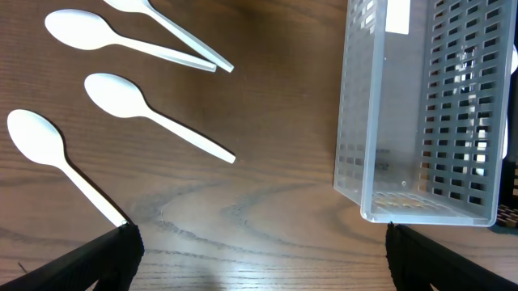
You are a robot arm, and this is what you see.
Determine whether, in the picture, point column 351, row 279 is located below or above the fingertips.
below
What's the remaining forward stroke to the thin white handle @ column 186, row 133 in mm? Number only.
182
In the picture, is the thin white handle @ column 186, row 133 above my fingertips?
yes
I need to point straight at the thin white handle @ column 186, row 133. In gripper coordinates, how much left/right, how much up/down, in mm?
78 to the left and 37 down
